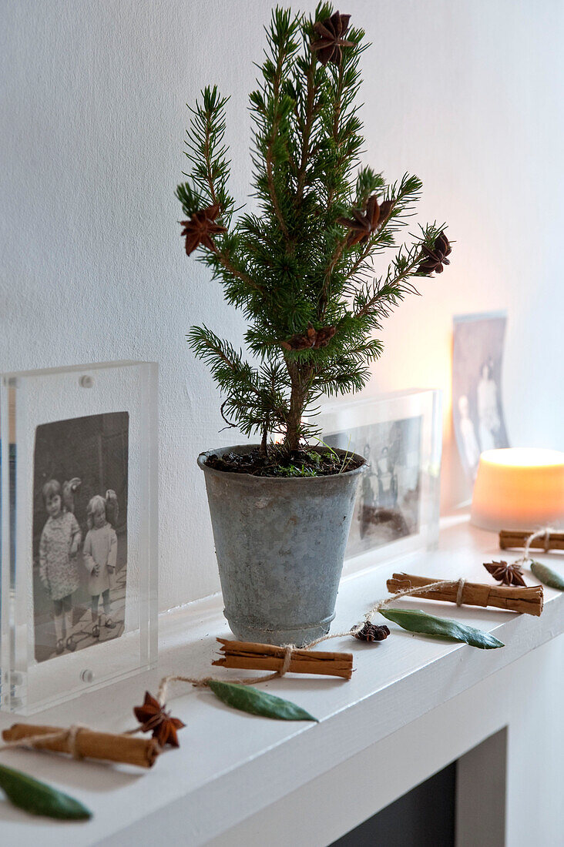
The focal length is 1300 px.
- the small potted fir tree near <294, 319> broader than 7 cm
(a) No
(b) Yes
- (b)
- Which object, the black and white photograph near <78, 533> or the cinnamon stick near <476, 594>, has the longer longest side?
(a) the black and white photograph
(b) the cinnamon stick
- (a)
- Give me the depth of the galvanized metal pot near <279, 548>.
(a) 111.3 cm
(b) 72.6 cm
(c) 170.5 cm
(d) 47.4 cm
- (b)
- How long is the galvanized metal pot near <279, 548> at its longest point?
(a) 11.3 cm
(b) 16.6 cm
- (a)
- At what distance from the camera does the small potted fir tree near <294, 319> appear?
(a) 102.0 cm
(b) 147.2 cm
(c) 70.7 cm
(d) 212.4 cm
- (c)
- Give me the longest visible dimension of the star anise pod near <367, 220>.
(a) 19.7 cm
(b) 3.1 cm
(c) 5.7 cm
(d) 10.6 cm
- (b)
